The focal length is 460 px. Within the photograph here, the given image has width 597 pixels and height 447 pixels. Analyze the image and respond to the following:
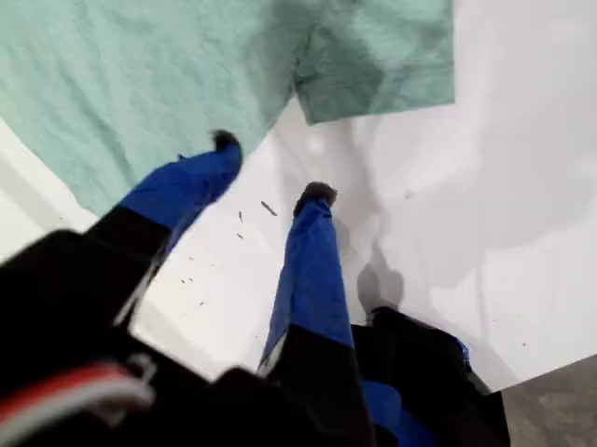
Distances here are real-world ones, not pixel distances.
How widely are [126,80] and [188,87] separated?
48 mm

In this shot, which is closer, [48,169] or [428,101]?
[428,101]

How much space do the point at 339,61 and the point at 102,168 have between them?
0.206 m

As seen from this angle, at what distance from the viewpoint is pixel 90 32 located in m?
0.310

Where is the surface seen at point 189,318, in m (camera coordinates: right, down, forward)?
(-0.093, 0.083, 0.402)

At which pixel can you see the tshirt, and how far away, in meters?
(141, 75), 0.310 meters

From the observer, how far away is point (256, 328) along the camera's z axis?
38.6cm

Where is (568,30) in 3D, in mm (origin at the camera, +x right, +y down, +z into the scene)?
(132, -94, 223)

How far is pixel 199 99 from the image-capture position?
30.4 cm

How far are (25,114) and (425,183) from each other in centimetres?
30.2

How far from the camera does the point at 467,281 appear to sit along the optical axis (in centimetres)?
29.7

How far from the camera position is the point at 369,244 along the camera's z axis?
318 millimetres

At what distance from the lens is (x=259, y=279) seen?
362 millimetres

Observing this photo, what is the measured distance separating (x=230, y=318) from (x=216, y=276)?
0.136 ft

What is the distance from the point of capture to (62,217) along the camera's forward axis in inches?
15.35

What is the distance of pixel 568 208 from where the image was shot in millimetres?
258
